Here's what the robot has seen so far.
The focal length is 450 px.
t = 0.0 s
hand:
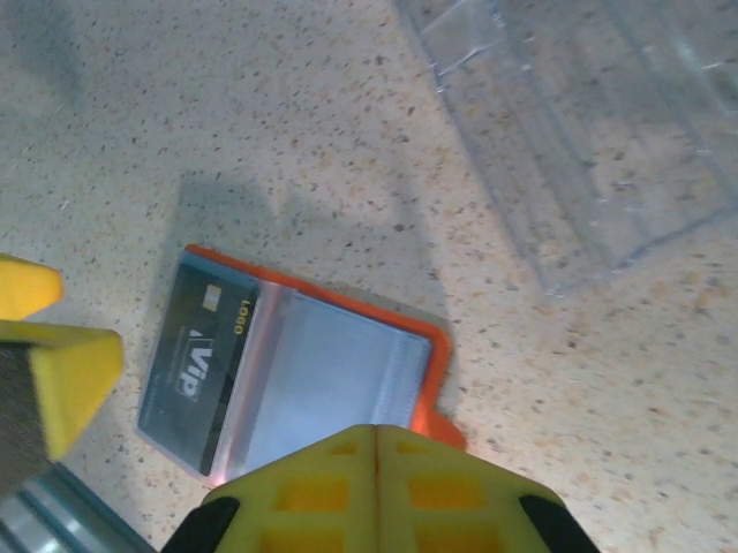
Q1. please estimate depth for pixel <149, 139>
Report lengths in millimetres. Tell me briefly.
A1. Looks like 253 millimetres.

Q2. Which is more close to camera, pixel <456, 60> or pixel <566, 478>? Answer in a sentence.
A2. The nearer one is pixel <566, 478>.

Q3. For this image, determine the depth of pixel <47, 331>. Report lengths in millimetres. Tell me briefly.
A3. About 131 millimetres.

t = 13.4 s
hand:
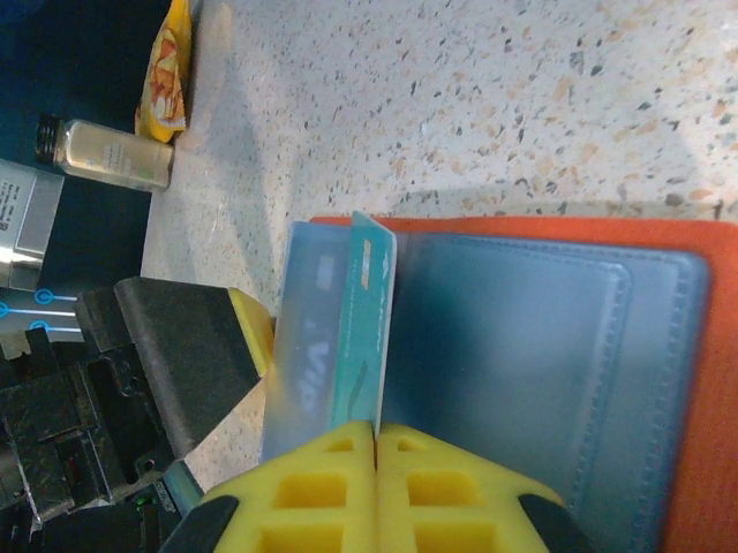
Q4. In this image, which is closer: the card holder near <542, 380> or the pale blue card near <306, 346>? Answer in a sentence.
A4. That's the card holder.

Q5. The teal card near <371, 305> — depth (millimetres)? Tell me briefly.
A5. 105 millimetres.

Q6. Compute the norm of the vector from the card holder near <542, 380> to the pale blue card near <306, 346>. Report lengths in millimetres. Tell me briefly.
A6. Straight line: 95 millimetres.

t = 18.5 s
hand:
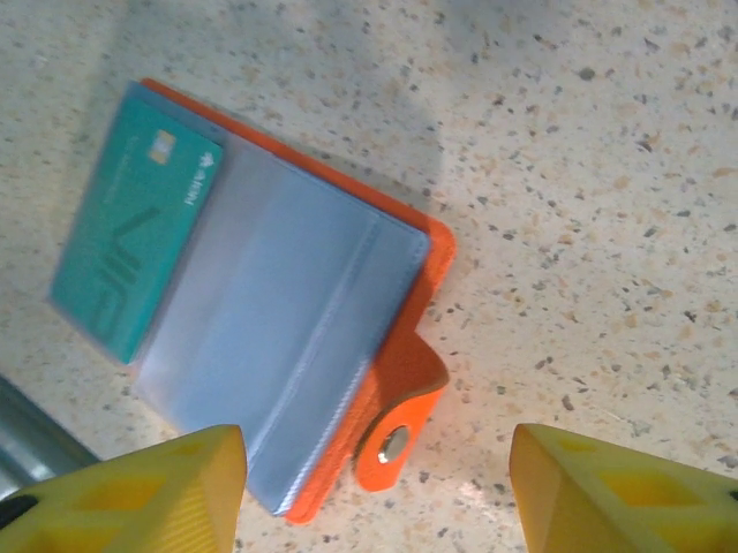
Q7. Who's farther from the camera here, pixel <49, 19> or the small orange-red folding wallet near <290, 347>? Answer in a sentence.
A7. It would be pixel <49, 19>.

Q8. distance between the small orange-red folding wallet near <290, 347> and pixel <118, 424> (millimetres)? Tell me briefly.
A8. Around 95 millimetres, point to point.

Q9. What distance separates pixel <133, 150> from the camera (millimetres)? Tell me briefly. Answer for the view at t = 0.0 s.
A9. Looks like 259 millimetres.

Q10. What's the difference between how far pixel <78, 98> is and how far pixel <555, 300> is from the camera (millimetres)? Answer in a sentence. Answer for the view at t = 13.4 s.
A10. Pixel <78, 98> sits 437 millimetres further back.

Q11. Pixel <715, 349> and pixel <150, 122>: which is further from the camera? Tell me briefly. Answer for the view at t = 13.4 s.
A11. Probably pixel <150, 122>.

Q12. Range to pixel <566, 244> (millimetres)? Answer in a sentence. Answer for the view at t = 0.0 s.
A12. Its depth is about 154 millimetres.

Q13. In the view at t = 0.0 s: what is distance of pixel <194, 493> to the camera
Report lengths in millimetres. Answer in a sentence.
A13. It's about 215 millimetres away.

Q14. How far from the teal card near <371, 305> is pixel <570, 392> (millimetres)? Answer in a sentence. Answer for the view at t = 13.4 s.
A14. The distance is about 45 millimetres.

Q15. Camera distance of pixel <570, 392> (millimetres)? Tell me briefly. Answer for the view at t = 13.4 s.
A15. Estimated at 81 millimetres.

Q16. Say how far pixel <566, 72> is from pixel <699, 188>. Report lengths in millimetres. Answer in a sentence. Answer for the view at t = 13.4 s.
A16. That's roughly 39 millimetres.

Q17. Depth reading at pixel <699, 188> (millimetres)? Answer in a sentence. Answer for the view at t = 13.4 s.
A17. It's about 73 millimetres away.

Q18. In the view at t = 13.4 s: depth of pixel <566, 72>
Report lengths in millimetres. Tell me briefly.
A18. Somewhere near 96 millimetres.

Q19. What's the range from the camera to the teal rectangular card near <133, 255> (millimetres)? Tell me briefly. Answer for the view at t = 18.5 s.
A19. 162 millimetres from the camera.

